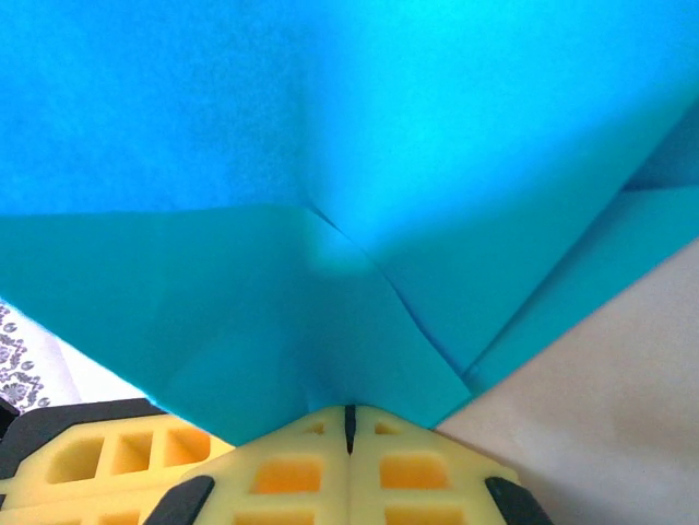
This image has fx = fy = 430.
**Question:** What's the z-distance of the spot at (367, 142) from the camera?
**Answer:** It's roughly 5.8 centimetres from the lens.

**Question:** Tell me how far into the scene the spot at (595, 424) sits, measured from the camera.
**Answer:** Maybe 5.6 centimetres.

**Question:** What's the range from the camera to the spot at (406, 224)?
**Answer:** It's roughly 6.0 centimetres from the lens.

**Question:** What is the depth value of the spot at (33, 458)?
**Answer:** It's about 9.4 centimetres away.

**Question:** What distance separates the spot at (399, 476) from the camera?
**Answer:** Looks like 7.2 centimetres.

